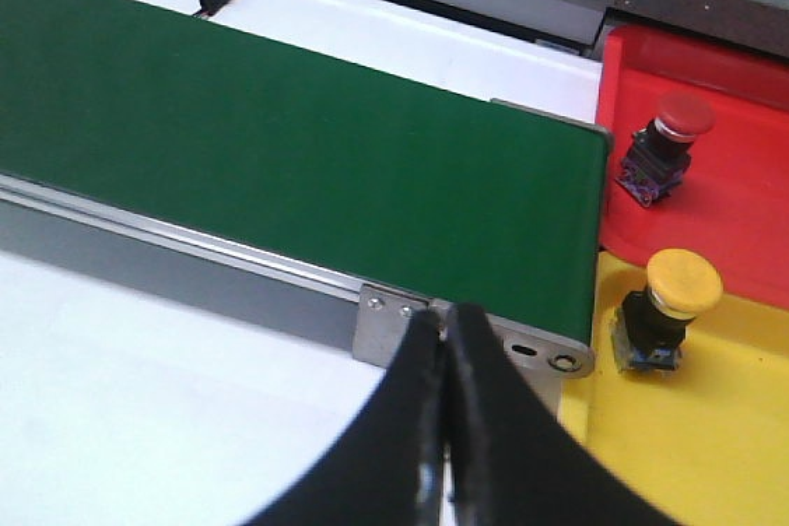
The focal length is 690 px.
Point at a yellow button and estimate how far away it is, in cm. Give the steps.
Location: (686, 281)
Opposite edges: (670, 249), (698, 312)
Size in pixels = sqrt((698 - 670)^2 + (312 - 249)^2) = 69 px
Real size ≈ 3.5 cm
Depth = focal length * real size / size in pixels = 690 * 3.5 / 69 = 35.0 cm
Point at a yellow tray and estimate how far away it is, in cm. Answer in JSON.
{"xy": [770, 428], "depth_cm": 37.8}
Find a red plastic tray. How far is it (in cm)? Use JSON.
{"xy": [785, 200], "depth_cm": 50.3}
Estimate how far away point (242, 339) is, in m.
0.367
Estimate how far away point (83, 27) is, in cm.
40.7
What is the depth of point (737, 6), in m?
0.516
